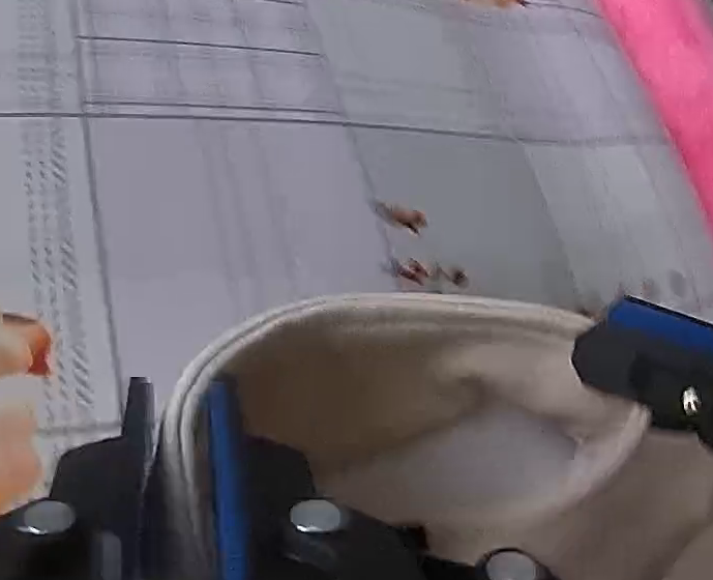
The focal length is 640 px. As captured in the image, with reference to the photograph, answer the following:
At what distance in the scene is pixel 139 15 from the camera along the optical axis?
0.211m

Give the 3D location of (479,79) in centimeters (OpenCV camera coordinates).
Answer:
(6.5, -10.2, 30.4)

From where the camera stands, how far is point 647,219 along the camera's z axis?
328 mm

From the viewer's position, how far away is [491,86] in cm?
30.7

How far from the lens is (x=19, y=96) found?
0.173 meters

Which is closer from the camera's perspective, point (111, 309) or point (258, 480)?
point (258, 480)

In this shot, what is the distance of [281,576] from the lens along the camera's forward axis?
7.9cm

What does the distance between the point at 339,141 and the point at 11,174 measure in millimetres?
121

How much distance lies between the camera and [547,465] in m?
0.190

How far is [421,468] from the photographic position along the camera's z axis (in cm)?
17.5

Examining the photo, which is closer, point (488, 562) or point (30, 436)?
point (488, 562)

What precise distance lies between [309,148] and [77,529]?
0.570ft

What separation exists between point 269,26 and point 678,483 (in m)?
0.249

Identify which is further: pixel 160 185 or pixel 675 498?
pixel 675 498

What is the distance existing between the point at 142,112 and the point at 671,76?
0.400 metres

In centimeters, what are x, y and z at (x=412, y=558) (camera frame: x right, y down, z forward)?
(0.9, 3.6, 8.0)

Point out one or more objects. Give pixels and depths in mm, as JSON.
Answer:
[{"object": "cream garment", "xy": [385, 411], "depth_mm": 168}, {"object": "pink blanket", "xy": [695, 80], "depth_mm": 418}, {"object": "desk", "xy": [178, 49], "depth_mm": 214}]

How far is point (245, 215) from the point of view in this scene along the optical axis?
202 mm
